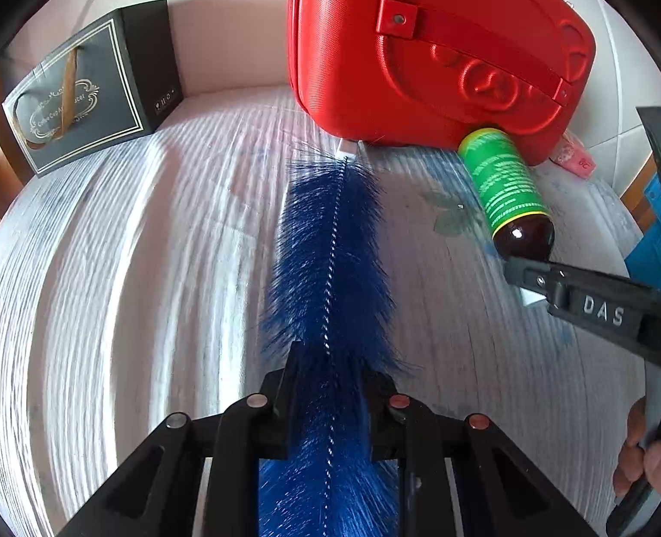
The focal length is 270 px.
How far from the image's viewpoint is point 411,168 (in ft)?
0.630

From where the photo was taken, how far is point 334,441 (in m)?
0.089

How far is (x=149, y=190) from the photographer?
0.568 feet

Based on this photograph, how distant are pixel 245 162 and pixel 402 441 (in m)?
0.207

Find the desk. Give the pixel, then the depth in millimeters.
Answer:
(110, 271), 134 millimeters

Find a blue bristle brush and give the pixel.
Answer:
(330, 250)

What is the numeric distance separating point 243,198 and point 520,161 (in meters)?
0.195

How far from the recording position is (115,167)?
7.67 inches

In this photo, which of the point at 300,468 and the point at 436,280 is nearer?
the point at 300,468

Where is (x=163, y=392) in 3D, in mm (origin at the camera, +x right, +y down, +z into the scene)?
(-83, 60, 101)

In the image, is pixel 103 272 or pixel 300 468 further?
pixel 103 272

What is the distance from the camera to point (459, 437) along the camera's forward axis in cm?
6.2

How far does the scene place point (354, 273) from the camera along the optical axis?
0.446 ft

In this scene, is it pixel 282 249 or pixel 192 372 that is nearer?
pixel 192 372

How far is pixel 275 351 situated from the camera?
0.116 meters

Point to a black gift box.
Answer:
[88, 95]

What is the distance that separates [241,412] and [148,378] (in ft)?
0.254

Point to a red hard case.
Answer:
(434,65)

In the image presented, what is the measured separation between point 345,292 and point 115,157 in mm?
297

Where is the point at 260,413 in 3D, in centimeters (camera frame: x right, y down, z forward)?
(-2.1, 4.4, 7.0)

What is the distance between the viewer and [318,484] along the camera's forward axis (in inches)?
3.19
